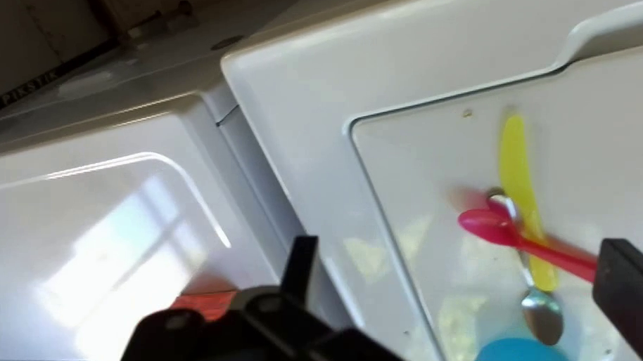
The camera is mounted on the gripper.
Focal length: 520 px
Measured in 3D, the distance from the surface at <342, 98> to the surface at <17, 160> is 41.3cm.
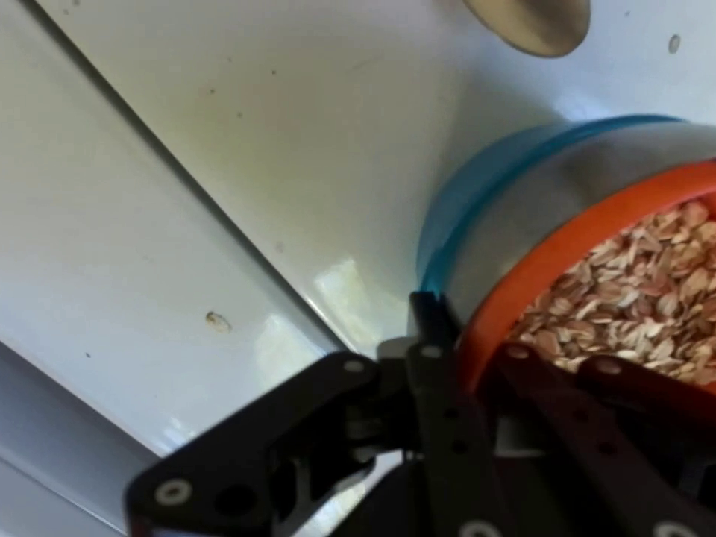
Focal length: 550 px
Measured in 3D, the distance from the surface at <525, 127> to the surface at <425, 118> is 4.1cm.
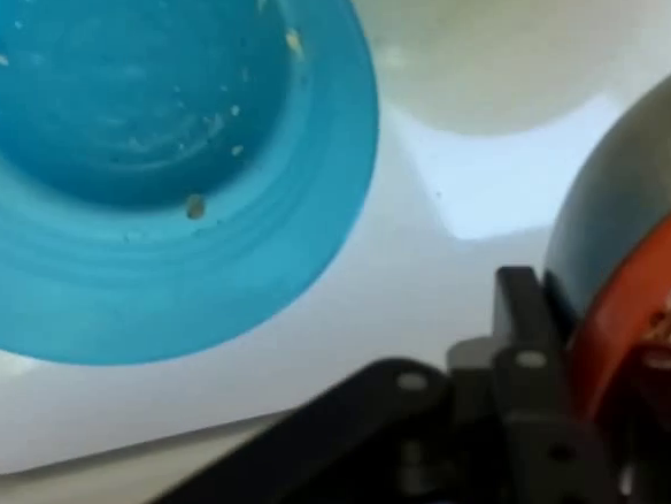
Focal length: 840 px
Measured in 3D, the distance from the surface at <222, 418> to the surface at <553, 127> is 14.5cm.
